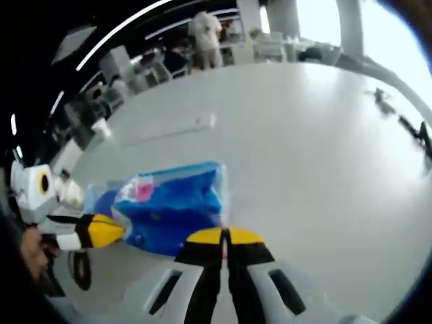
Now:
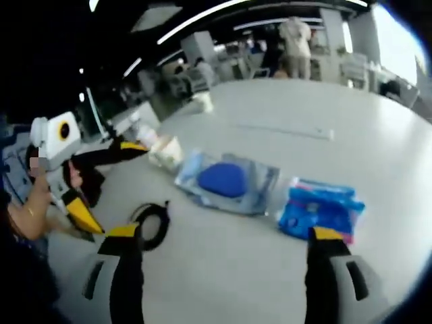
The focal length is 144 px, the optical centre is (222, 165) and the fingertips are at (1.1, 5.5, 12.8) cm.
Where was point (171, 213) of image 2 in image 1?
[88, 254]
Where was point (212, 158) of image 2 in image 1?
[101, 188]
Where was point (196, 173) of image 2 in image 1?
[94, 208]
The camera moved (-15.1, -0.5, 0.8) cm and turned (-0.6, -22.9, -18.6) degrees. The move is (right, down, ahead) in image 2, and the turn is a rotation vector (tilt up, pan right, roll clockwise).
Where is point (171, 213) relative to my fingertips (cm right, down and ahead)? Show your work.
Same point in image 1: (88, 254)
Lens distortion: too large to triangulate
Depth ~ 27.4 cm
Right of the camera ~ -10.6 cm
Down from the camera ~ 10.1 cm
From the fingertips = (right, down, depth) - fingertips = (-10.6, 10.1, 27.4) - (1.1, 5.5, 12.8) = (-11.7, 4.6, 14.6) cm
Is that point where the fingertips would close? no
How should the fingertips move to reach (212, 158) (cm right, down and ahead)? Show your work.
Same point in image 1: (101, 188)
Lens distortion: too large to triangulate
Depth ~ 34.1 cm
Right of the camera = (x - centre x) * depth / focal length = (212 - 222) * 34.1 / 144 = -2.4 cm
Down from the camera = (y - centre y) * depth / focal length = (158 - 165) * 34.1 / 144 = -1.7 cm
From the fingertips = (right, down, depth) - fingertips = (-2.4, -1.7, 34.1) - (1.1, 5.5, 12.8) = (-3.5, -7.2, 21.3) cm
Is that point where the fingertips would close? no
